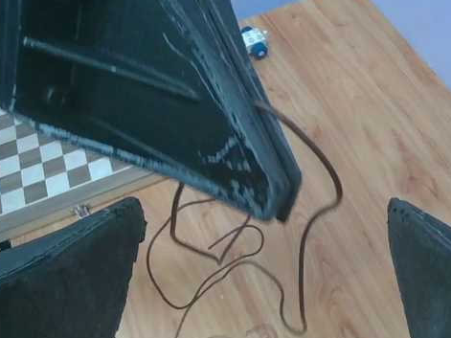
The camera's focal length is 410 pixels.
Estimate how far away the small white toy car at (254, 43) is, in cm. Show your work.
Real size ≈ 5.4 cm
Edges: (254, 28), (255, 59)
Apparent size = √((255 - 254)² + (59 - 28)²) = 31 px
Depth = focal length · real size / apparent size = 410 · 5.4 / 31 = 71.4 cm
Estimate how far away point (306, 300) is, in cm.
51.9
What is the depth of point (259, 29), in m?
0.764
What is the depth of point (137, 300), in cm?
52.2
